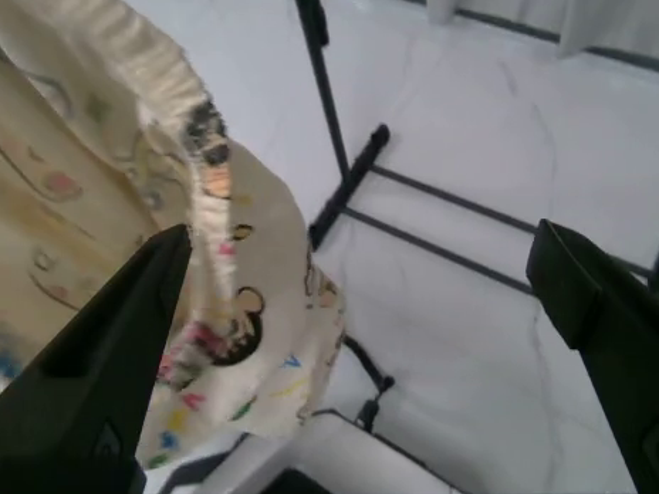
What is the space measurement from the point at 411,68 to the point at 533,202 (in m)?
0.538

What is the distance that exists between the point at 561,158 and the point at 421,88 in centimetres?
42.1

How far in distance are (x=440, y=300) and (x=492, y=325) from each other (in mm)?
118

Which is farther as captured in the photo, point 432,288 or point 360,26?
point 360,26

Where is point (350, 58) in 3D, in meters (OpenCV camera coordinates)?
(0.062, -0.568, 1.395)

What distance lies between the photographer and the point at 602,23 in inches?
45.86

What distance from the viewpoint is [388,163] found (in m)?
1.206

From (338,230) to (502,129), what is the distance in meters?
0.499

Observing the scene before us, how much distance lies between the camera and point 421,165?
46.78 inches

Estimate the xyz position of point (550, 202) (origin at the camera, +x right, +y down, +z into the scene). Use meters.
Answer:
(0.516, -0.105, 1.081)

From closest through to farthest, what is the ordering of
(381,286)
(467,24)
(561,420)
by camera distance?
1. (561,420)
2. (381,286)
3. (467,24)

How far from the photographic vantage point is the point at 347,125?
1285 mm

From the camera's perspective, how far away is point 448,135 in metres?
1.214

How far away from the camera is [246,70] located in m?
1.446

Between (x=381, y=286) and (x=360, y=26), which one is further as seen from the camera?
(x=360, y=26)

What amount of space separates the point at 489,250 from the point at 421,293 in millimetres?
185

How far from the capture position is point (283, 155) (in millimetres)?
1275

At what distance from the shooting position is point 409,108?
1276 mm

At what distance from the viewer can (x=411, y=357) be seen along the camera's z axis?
3.210 ft

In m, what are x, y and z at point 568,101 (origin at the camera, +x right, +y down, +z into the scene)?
(0.618, -0.376, 1.192)

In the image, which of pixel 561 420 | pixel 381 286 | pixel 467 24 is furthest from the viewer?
pixel 467 24

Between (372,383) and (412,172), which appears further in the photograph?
(412,172)

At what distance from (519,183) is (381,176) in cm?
33.4
